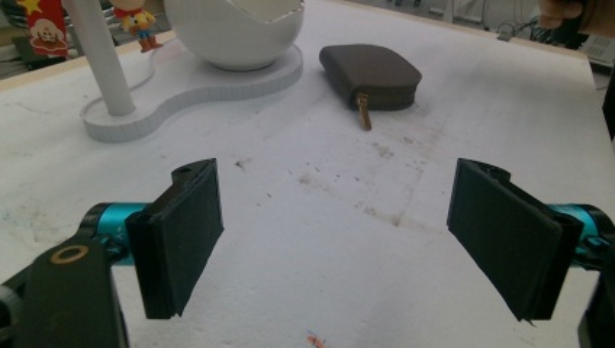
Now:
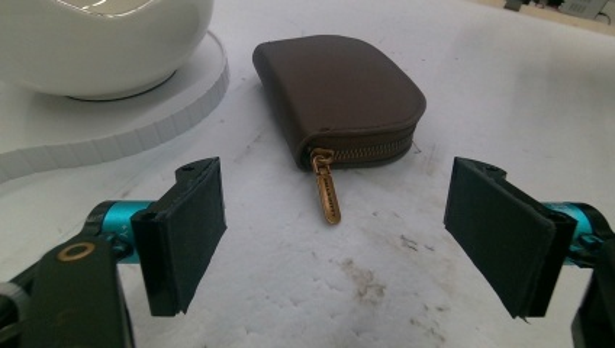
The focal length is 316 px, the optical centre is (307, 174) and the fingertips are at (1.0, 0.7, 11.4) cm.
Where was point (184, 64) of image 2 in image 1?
[280, 57]
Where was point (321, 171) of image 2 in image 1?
[361, 104]
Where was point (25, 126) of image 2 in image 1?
[189, 80]
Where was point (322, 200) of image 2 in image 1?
[361, 118]
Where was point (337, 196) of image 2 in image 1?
[369, 117]
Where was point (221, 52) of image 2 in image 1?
[299, 55]
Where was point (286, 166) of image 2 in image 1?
[340, 107]
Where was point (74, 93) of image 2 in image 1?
[222, 62]
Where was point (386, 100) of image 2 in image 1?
[399, 73]
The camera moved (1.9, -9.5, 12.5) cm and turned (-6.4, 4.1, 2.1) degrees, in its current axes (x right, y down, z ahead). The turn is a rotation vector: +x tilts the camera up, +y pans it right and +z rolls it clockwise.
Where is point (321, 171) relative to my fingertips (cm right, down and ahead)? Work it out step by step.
Match in image 1: (361, 104)
Lens distortion: small
Corrected for the turn = (361, 104) rotated by (6.4, -4.1, -2.1) degrees = (336, 65)
Disparity in y = 65 - 171 = -106 px
Pixels from centre = 65 - 174 = -109 px
Depth = (focal length * move down - pixels from centre * move ahead) / disparity = (316 * (-9.5) - (-109) * 12.5) / (-106) = (-3002 - (-1362.5)) / (-106) = -1639.5 / (-106) = 15.5 cm
Right of the camera = (x - centre x) * depth / focal length = (321 - 307) * 15.5 / 316 = 0.7 cm
Down from the camera = (y - centre y) * depth / focal length = (171 - 174) * 15.5 / 316 = -0.1 cm
From the fingertips = (right, down, depth) - fingertips = (0.7, -0.1, 15.5) - (1.0, 0.7, 11.4) = (-0.3, -0.8, 4.1) cm
Would closing now pinch that exact spot? no
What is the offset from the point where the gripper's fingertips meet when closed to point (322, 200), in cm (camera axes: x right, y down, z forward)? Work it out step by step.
Match in image 1: (361, 118)
Lens distortion: small
Corrected for the turn = (361, 118) rotated by (6.4, -4.1, -2.1) degrees = (336, 80)
Disparity in y = 80 - 200 = -120 px
Pixels from centre = 80 - 174 = -94 px
Depth = (focal length * move down - pixels from centre * move ahead) / disparity = (316 * (-9.5) - (-94) * 12.5) / (-120) = (-3002 - (-1175)) / (-120) = -1827 / (-120) = 15.2 cm
Right of the camera = (x - centre x) * depth / focal length = (322 - 307) * 15.2 / 316 = 0.7 cm
Down from the camera = (y - centre y) * depth / focal length = (200 - 174) * 15.2 / 316 = 1.3 cm
From the fingertips = (right, down, depth) - fingertips = (0.7, 1.3, 15.2) - (1.0, 0.7, 11.4) = (-0.3, 0.6, 3.8) cm
Would closing now pinch that exact spot? no
